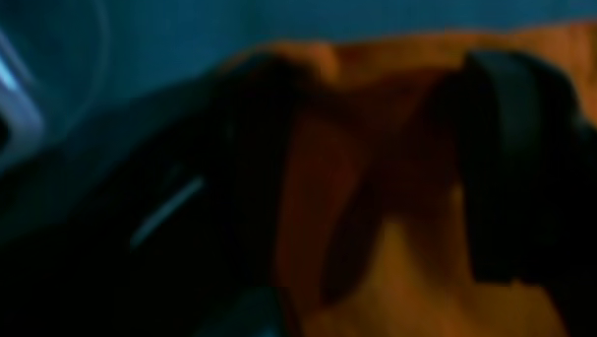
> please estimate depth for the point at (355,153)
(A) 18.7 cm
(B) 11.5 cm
(B)
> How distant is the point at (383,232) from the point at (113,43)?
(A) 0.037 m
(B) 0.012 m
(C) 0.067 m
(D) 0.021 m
(C)
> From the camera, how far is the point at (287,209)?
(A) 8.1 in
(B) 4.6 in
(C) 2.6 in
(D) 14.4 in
(B)
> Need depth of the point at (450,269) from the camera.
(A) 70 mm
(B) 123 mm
(B)
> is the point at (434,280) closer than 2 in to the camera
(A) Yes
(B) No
(B)
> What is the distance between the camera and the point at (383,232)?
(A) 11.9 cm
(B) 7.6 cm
(A)
